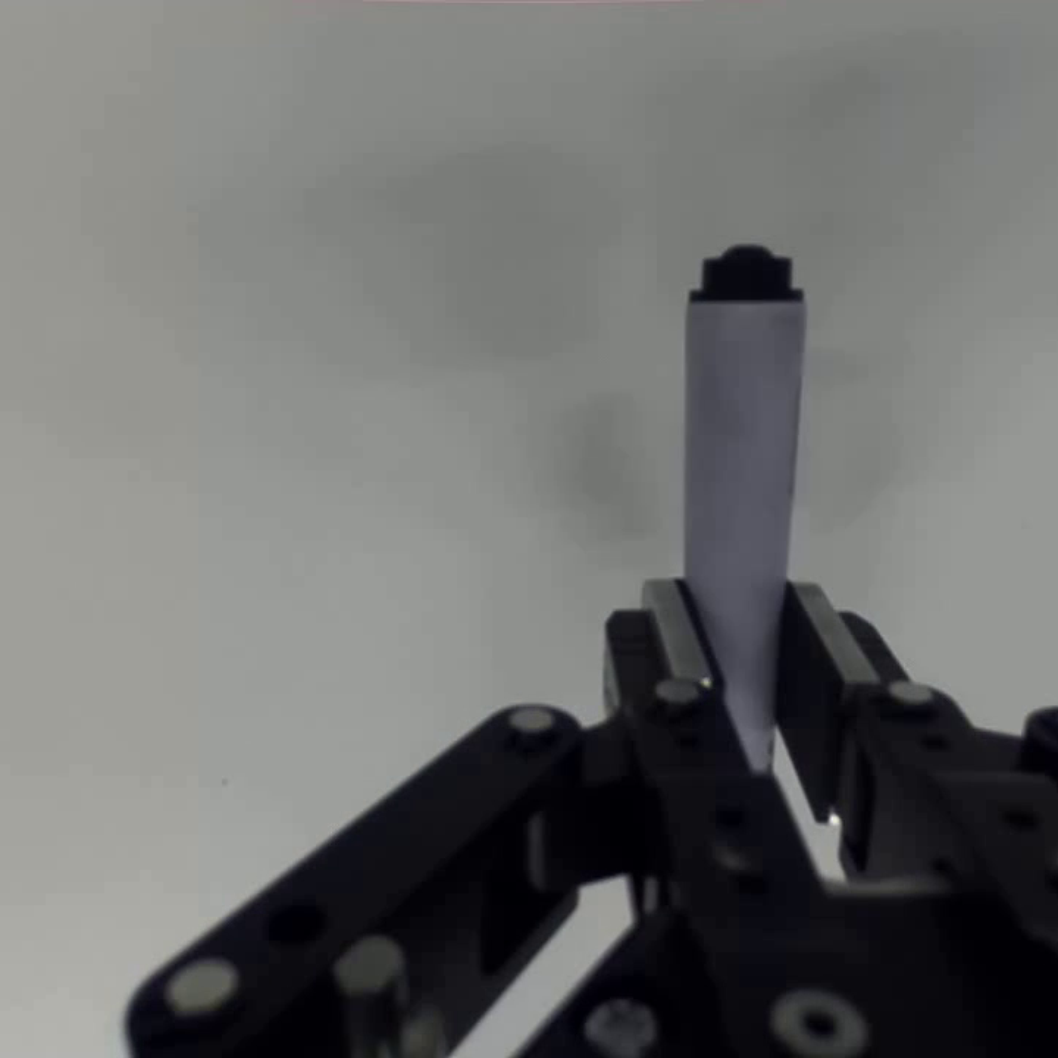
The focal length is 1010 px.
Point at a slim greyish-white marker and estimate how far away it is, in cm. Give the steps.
Position in the image: (744, 306)
Edges: (685, 507), (791, 508)
Span in pixels = √((791 - 685)² + (508 - 507)²) = 106 px
Physical span ≈ 1.6 cm
Distance = focal length × physical span / span in pixels = 1010 × 1.6 / 106 = 15.2 cm
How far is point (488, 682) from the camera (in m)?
0.196
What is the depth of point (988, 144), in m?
0.169
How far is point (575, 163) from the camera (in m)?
0.172
